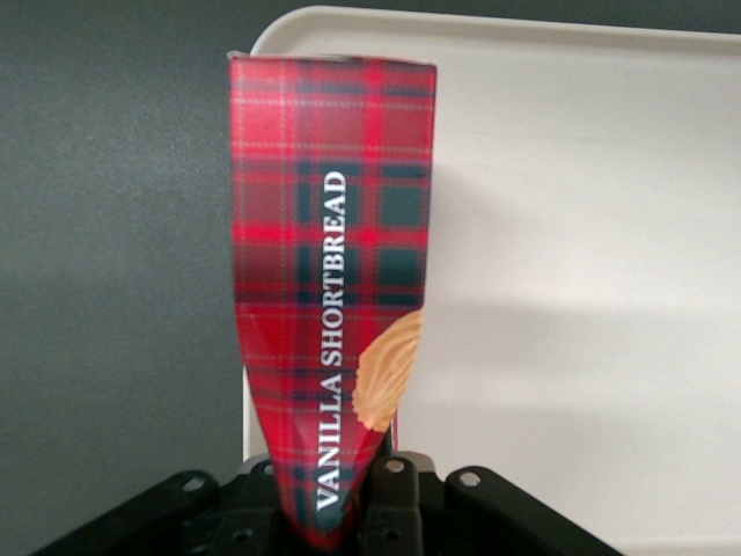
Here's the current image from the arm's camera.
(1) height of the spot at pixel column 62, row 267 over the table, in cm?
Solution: 0
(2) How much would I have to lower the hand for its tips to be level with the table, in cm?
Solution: 6
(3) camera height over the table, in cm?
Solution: 22
